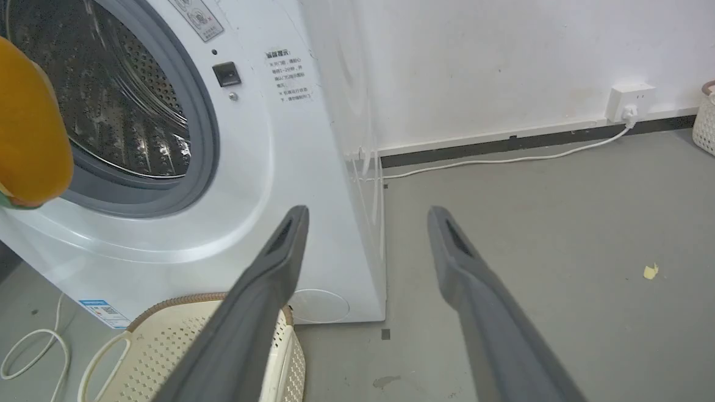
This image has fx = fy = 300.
| depth reading for the spot at (x=625, y=19) (centimetres) | 66.9 |
| estimated depth of the spot at (x=257, y=169) (centimetres) | 36.3 |
| distance between the spot at (x=582, y=115) and the spot at (x=257, y=169) (centimetres) | 90.0 |
| the spot at (x=295, y=318) rearward offset from the spot at (x=241, y=57) (centimetres) | 27.0 |
